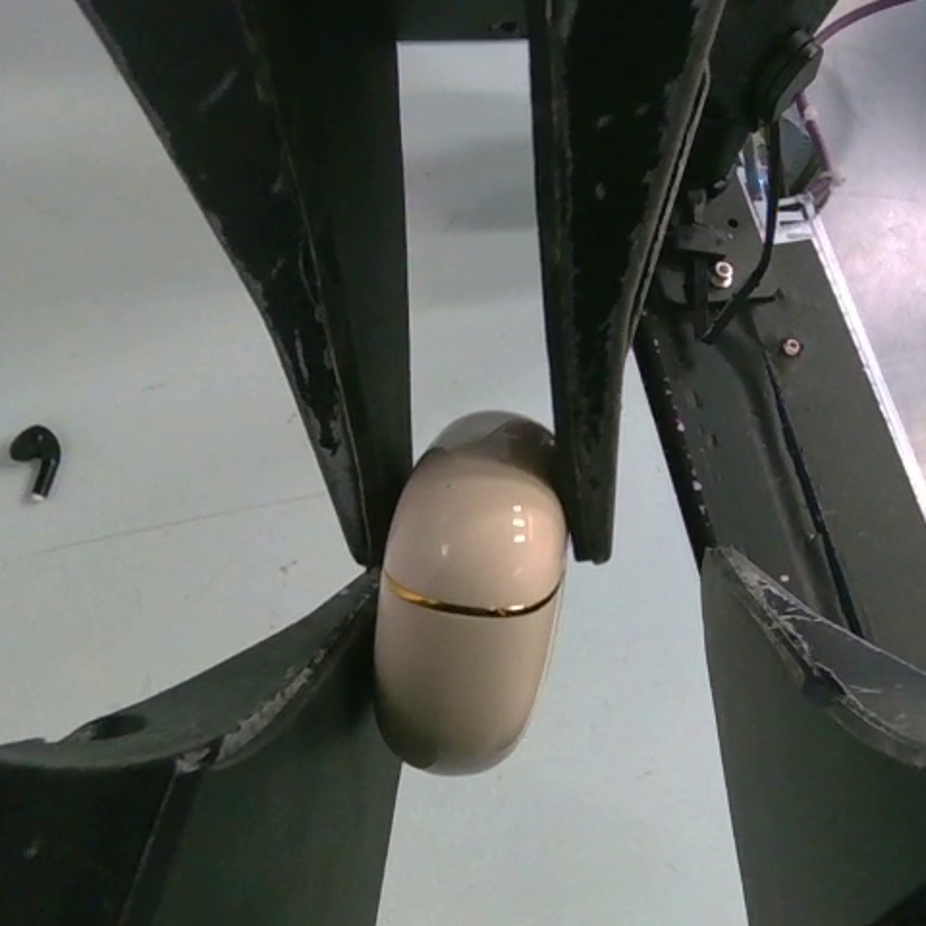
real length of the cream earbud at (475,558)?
Estimated 0.046 m.
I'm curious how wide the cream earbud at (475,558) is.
roughly 0.022 m
